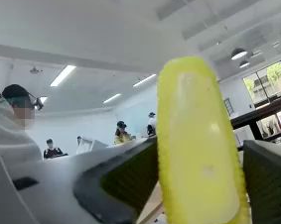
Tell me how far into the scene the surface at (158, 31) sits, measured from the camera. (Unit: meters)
3.597 meters.
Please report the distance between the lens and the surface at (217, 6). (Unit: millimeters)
3134 millimeters.
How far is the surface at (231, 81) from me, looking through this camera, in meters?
6.531 meters.
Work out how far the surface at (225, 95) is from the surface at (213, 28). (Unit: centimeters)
405.1 centimeters.
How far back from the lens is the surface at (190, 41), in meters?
4.691 meters.
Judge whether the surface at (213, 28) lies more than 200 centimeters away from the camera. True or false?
True.
